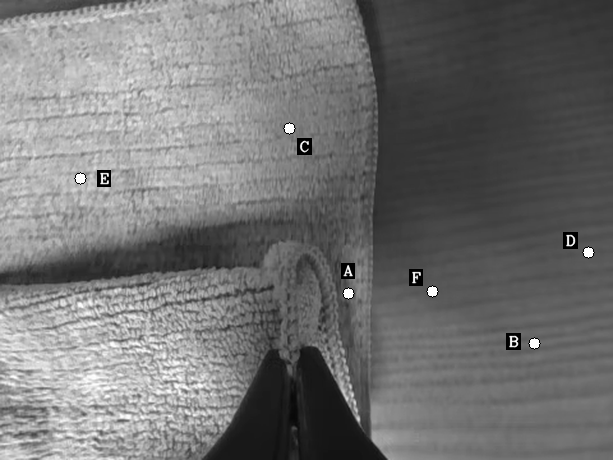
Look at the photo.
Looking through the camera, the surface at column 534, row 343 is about 14.9 cm away.
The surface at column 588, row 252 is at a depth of 14.7 cm.
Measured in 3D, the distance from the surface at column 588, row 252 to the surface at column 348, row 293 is 8.4 cm.
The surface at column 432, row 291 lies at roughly 15.0 cm from the camera.
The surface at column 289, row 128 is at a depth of 14.4 cm.
